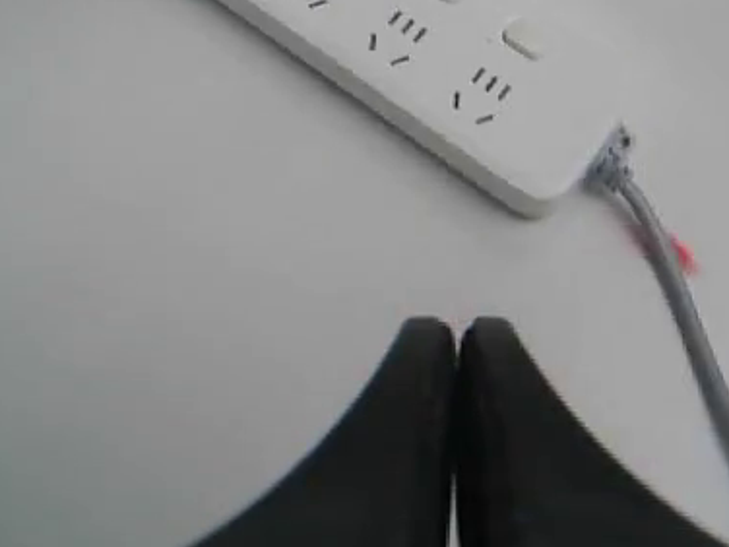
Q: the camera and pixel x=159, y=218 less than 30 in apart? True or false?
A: True
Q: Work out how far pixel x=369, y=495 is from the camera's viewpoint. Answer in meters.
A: 0.078 m
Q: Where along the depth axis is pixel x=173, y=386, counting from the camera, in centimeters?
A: 37.1 cm
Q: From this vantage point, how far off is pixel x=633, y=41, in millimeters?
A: 404 mm
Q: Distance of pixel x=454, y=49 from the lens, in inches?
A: 14.8 in
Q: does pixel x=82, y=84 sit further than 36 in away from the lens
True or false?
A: False
